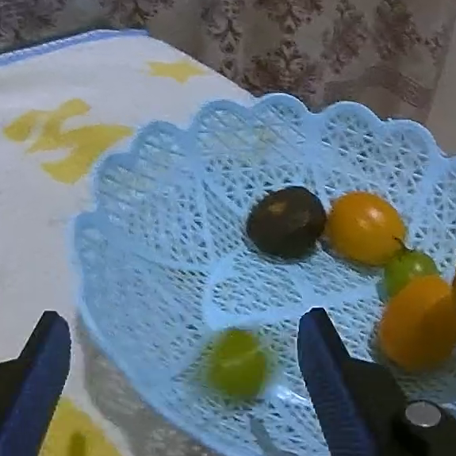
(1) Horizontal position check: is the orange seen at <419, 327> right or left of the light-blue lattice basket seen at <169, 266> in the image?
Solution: right
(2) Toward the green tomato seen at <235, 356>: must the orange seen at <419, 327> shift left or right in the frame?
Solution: left
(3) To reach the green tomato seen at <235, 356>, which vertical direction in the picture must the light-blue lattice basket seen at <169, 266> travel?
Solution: down
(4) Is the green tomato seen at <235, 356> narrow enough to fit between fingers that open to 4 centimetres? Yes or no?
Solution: yes
